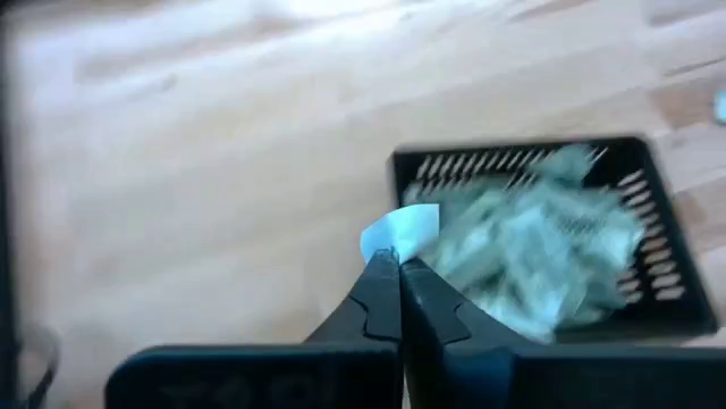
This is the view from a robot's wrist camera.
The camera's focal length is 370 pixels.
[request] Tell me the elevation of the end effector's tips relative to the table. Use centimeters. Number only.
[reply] 12.8
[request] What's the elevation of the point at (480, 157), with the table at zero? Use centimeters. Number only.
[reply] 4.9
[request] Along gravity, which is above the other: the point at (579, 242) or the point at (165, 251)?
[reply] point at (579, 242)
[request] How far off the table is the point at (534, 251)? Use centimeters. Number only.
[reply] 4.2
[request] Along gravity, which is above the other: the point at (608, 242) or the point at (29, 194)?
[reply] point at (608, 242)
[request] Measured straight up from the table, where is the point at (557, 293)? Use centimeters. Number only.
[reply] 4.1
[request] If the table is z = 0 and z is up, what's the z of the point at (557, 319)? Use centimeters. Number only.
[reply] 4.1
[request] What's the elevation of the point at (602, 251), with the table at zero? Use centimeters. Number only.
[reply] 4.6
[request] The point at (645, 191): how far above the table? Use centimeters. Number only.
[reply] 4.5
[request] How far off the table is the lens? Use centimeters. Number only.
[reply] 23.8
